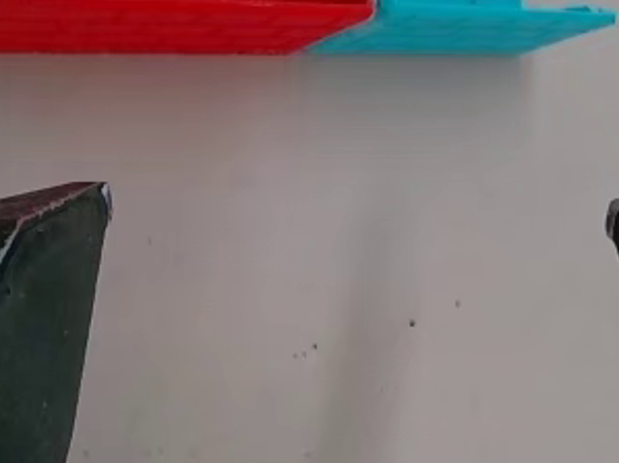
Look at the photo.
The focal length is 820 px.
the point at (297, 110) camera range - 18.1 centimetres
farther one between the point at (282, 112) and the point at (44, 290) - the point at (282, 112)
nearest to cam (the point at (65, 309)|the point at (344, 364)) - the point at (65, 309)
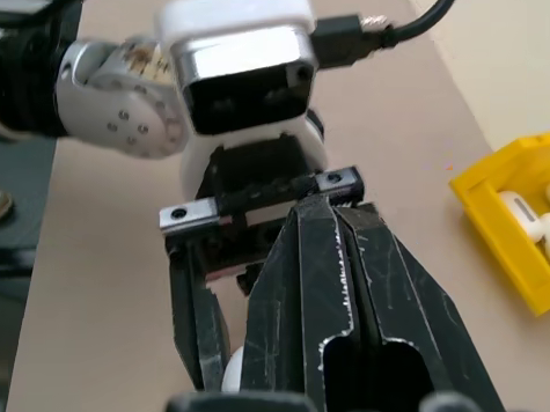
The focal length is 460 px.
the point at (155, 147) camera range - 25.8 centimetres
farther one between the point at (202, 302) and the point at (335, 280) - the point at (202, 302)
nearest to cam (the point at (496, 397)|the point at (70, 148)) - the point at (496, 397)
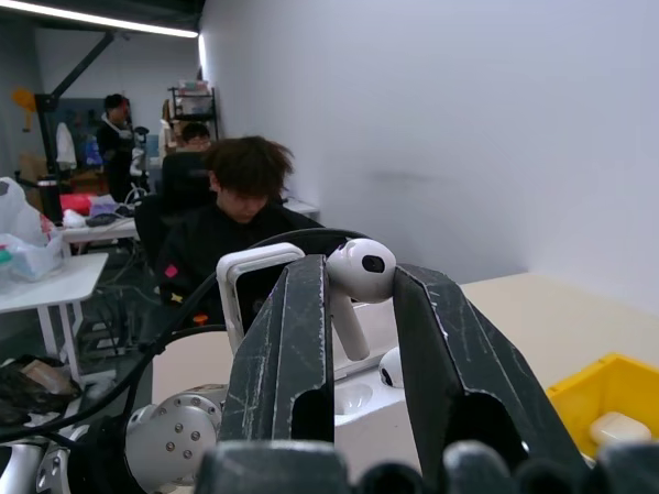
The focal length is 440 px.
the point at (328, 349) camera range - 6.3 centimetres
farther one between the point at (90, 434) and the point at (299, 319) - the point at (90, 434)
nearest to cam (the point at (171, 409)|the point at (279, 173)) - the point at (171, 409)
